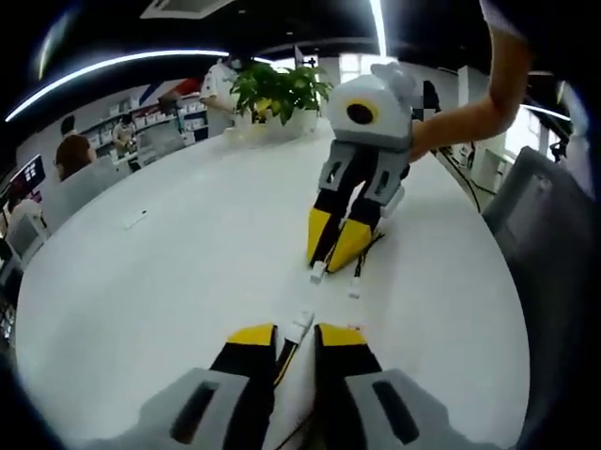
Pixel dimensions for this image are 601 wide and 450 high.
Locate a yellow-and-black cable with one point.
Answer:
(285, 361)

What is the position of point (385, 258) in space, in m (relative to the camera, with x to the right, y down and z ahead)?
(0.085, 0.027, 0.182)

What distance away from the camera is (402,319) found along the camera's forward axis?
0.415 feet

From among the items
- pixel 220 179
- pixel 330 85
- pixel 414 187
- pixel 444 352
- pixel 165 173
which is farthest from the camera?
pixel 330 85

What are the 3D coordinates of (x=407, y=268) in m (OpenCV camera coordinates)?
(0.104, 0.036, 0.168)

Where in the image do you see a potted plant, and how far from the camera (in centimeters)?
[277, 89], 53.0 centimeters

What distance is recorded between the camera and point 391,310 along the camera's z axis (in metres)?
0.134

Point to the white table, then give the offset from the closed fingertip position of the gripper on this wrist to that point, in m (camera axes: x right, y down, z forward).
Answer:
[169,272], offset (-0.136, -0.006, 0.051)

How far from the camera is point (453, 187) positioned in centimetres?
32.3

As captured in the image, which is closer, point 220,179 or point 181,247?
point 181,247

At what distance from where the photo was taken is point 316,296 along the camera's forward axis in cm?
15.2

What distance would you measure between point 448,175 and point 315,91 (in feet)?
1.709

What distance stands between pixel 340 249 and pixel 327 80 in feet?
18.579

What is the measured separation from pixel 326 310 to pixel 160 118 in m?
5.213

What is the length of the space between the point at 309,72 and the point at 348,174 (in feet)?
1.924

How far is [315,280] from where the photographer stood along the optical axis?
6.51 inches

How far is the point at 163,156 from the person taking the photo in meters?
1.801

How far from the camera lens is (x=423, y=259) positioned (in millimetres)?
175

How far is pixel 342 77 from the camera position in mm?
3913

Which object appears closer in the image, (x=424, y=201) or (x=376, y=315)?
(x=376, y=315)
